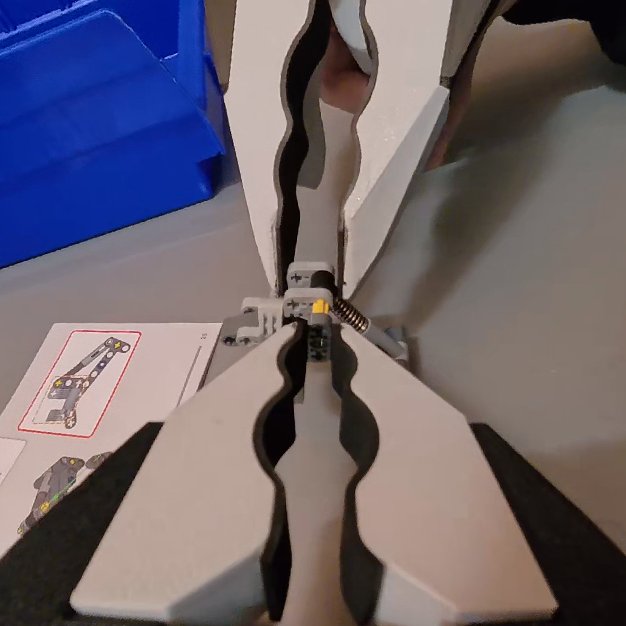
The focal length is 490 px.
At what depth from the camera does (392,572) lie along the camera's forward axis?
0.208 ft

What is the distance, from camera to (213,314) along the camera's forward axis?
24.1cm

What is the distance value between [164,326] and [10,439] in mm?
88

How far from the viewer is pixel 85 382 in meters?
0.235

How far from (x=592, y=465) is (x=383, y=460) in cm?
10.8

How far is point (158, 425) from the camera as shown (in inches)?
3.68

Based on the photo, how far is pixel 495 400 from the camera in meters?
0.176

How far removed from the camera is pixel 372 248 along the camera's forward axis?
15.5 cm

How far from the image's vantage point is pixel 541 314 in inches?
7.60

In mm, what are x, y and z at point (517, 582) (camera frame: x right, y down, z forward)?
(28, 38, 63)

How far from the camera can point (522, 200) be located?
232 mm

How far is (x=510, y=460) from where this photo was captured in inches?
3.33

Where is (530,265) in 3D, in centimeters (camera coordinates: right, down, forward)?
(9.1, -1.7, 20.9)

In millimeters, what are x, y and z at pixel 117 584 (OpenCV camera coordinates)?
(-27, 38, 62)
